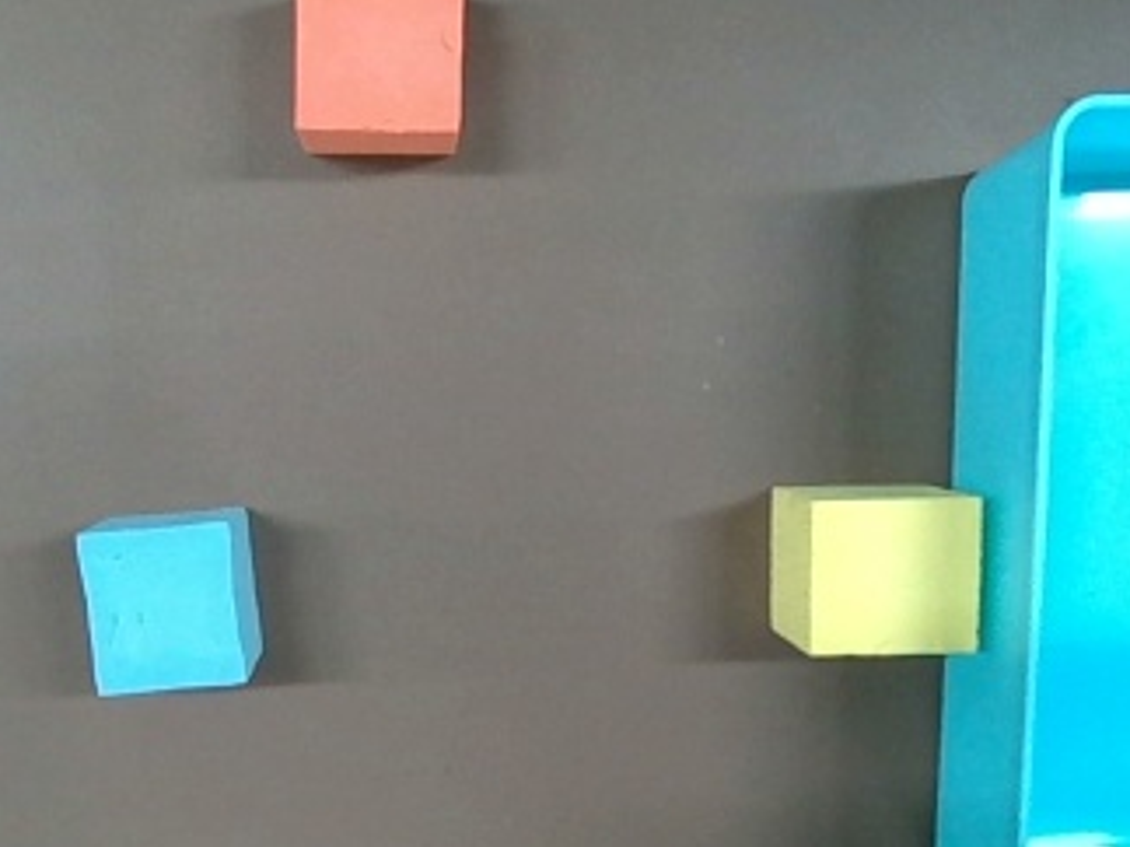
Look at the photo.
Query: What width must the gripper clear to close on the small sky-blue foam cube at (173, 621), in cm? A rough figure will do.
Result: 6 centimetres.
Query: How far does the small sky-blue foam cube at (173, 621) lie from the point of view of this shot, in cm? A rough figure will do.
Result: 51 centimetres.
